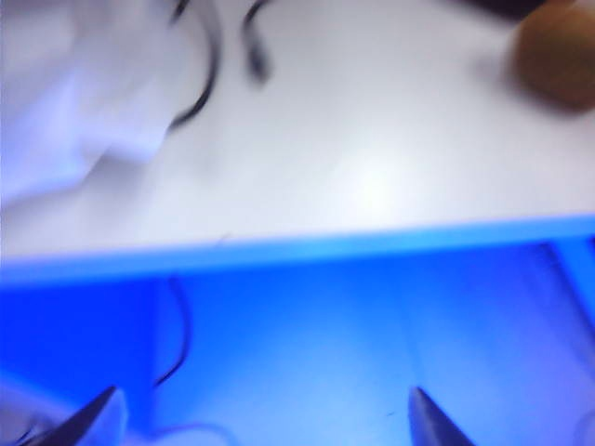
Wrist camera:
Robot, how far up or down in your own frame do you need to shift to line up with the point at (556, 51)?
up 4.8 cm
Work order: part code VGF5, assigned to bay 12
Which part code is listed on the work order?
The part code listed is VGF5.
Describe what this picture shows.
A blurry view of a white surface with a dark cable, a crumpled white item and a brown object on it, above an area lit in bright blue, with gripper tips at the bottom edge.
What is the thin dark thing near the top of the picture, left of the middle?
It looks like a cable with a plug on its end.
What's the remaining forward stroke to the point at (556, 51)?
19.9 cm
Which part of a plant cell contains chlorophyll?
The chloroplast
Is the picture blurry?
Yes, the whole picture is out of focus.
